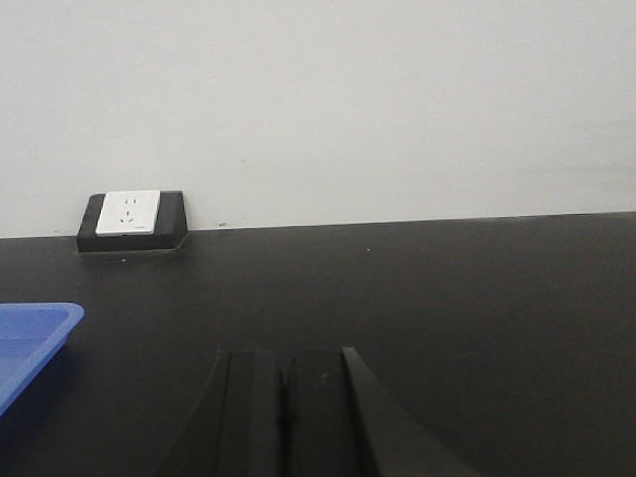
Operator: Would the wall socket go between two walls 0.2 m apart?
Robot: yes
